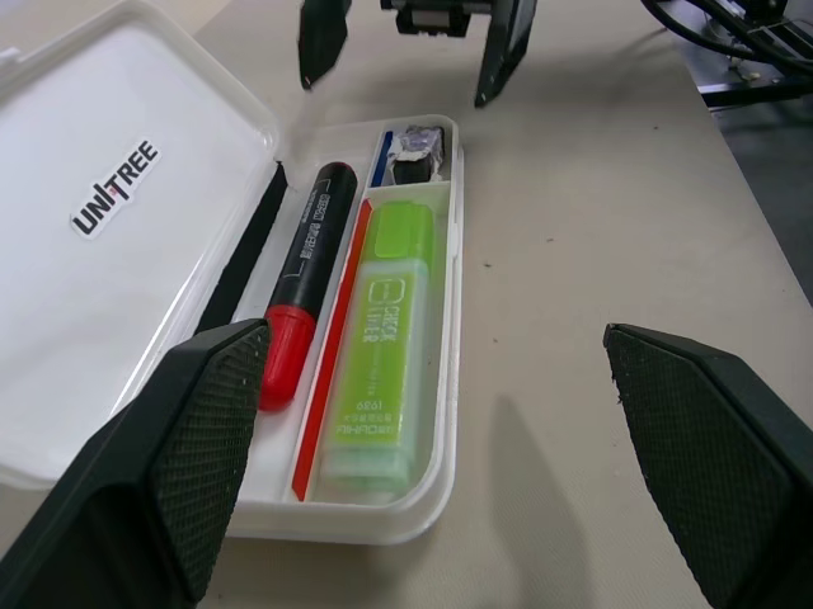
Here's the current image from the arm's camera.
| the red marker at (295,305) or the green marker at (371,432) farther away | red marker |
| the black strip at (224,301) depth from viewpoint (metres) | 0.18 |
